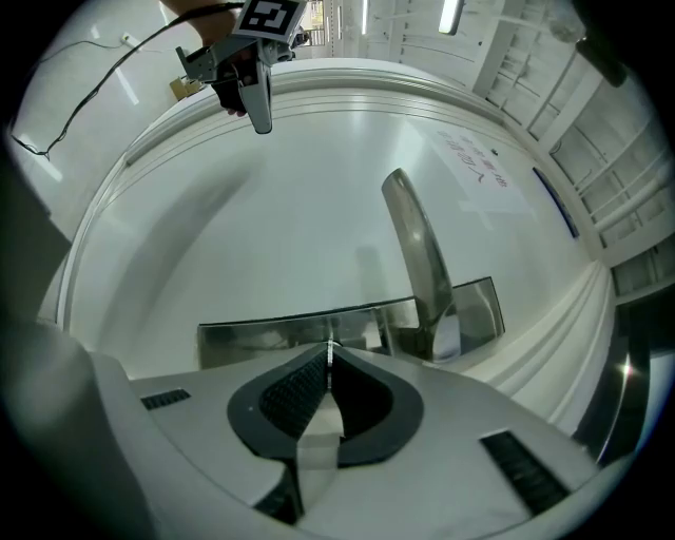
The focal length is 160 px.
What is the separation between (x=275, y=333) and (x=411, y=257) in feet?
0.401

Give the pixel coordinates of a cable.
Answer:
(96, 89)

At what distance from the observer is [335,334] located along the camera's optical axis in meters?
0.127

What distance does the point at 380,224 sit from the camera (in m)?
0.173

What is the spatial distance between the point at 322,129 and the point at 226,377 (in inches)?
14.82

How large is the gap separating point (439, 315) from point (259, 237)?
17.9 centimetres

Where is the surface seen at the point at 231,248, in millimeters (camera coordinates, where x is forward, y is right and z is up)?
(163, -120, 22)

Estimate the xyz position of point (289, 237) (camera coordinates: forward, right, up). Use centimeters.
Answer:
(16.7, -5.1, 3.2)

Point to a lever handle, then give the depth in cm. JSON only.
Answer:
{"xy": [417, 253], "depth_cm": 8.9}

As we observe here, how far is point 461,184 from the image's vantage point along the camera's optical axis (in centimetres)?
20.5

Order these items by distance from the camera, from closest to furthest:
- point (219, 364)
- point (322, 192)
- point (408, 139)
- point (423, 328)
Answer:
1. point (423, 328)
2. point (219, 364)
3. point (322, 192)
4. point (408, 139)

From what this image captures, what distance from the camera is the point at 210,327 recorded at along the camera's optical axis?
5.09 inches

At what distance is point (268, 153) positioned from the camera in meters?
0.225

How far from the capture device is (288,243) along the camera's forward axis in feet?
0.540

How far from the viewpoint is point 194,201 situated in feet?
0.632

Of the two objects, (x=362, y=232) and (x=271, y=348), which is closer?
(x=271, y=348)

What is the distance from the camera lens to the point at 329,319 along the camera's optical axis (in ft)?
0.438

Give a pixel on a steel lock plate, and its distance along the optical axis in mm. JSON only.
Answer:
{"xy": [263, 332], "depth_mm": 127}

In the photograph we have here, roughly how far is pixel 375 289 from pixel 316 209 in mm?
113

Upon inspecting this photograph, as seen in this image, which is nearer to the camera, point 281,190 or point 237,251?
point 237,251

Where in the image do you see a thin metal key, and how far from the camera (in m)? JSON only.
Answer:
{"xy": [330, 354], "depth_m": 0.097}
